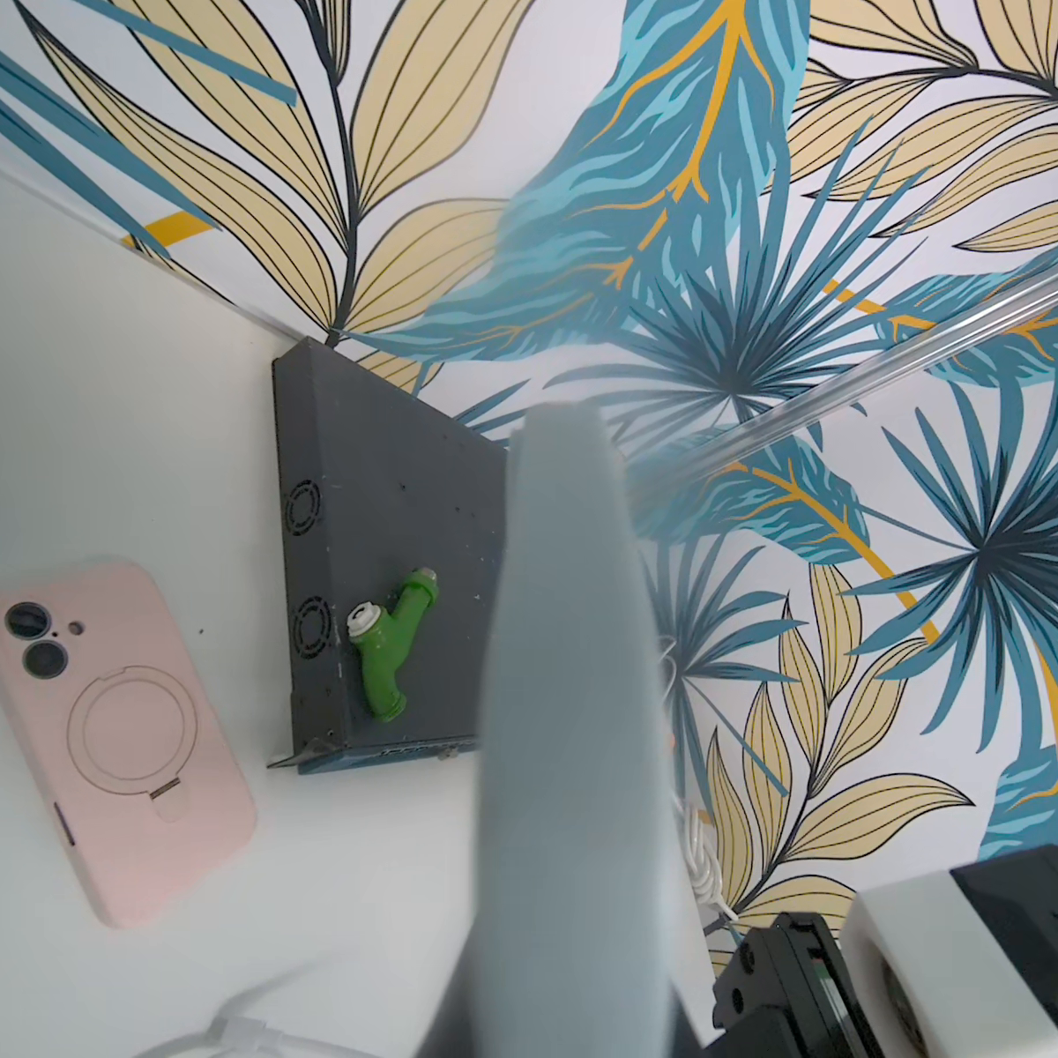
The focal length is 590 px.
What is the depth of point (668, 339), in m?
0.665
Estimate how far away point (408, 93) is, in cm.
37.8
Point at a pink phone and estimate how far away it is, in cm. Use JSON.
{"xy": [78, 641], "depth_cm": 27.6}
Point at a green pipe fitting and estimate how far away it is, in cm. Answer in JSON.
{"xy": [383, 633], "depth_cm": 36.6}
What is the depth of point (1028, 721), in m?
0.652
